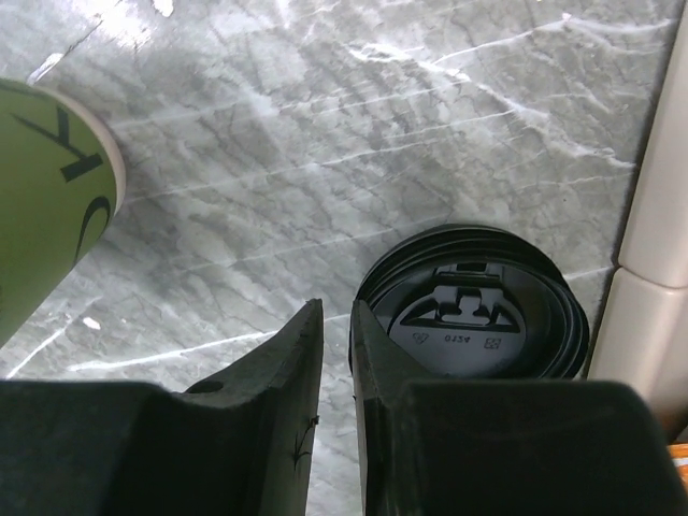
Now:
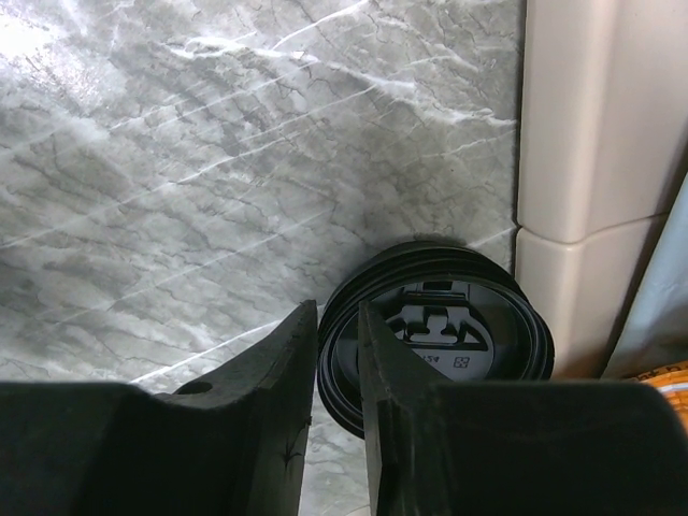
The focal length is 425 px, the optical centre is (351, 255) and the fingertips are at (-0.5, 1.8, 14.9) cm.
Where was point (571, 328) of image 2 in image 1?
[655, 377]
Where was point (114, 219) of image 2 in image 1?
[259, 187]
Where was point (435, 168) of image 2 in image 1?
[549, 195]
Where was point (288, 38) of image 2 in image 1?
[449, 56]
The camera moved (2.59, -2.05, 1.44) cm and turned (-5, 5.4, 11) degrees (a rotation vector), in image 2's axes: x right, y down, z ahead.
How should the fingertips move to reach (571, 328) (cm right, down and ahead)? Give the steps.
Same point in image 1: (655, 377)
Lens distortion: small
Without the rotation = (655, 377) rotated by (5, -5.4, -11) degrees = (607, 280)
Shift in y = 280 - 328 = -48 px
Pixels from centre = 280 - 255 = 25 px
Depth = (focal length * move down - pixels from centre * move ahead) / shift = (425 * (-2.05) - 25 * 1.44) / (-48) = (-871.25 - 36) / (-48) = -907.25 / (-48) = 18.9 cm
Right of the camera = (x - centre x) * depth / focal length = (571 - 351) * 18.9 / 425 = 9.8 cm
Down from the camera = (y - centre y) * depth / focal length = (328 - 255) * 18.9 / 425 = 3.2 cm
From the fingertips = (right, down, depth) - fingertips = (9.8, 3.2, 18.9) - (-0.5, 1.8, 14.9) = (10.3, 1.4, 4.0) cm
Between the fingers? no
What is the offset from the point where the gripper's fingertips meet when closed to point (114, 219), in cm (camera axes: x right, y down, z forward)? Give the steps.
Same point in image 1: (259, 187)
Lens distortion: small
Without the rotation = (259, 187) rotated by (5, -5.4, -11) degrees = (199, 170)
Shift in x = 199 - 114 = 85 px
Pixels from centre = 199 - 351 = -152 px
Depth = (focal length * move right - pixels from centre * move ahead) / shift = (425 * 2.59 - (-152) * 1.44) / 85 = (1100.75 - (-218.88)) / 85 = 1319.63 / 85 = 15.5 cm
Right of the camera ~ -8.8 cm
Down from the camera ~ -1.3 cm
From the fingertips = (right, down, depth) - fingertips = (-8.8, -1.3, 15.5) - (-0.5, 1.8, 14.9) = (-8.3, -3.1, 0.6) cm
Between the fingers? no
